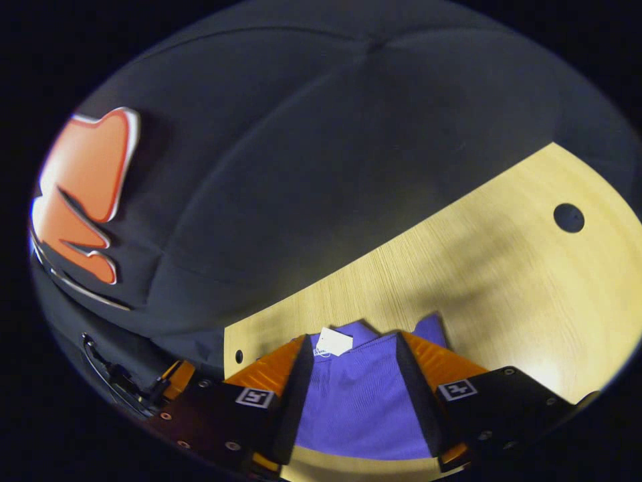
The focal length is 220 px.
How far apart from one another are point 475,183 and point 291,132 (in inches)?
11.86

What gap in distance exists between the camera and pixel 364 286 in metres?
0.360

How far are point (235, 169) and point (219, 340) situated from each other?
0.850m

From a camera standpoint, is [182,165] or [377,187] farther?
[377,187]

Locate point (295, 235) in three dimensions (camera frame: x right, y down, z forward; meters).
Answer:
(-0.034, -0.009, 0.282)

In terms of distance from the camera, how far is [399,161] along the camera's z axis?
20.3 centimetres

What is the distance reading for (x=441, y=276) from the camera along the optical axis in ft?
0.901

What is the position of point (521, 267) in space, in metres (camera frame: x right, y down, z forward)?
(0.263, 0.038, 0.190)

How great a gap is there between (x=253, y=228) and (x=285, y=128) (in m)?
0.141

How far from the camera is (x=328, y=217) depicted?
26.4cm

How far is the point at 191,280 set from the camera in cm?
32.3

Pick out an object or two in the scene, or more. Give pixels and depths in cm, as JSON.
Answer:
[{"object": "bench", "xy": [516, 280], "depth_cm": 18.7}, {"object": "garment", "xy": [352, 401], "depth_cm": 23.5}]

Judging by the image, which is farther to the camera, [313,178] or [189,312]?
[189,312]

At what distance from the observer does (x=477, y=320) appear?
20.2 centimetres

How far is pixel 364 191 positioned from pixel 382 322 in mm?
221

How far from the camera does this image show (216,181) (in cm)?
17.8

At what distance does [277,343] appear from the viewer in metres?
0.425

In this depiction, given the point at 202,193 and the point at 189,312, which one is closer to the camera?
the point at 202,193
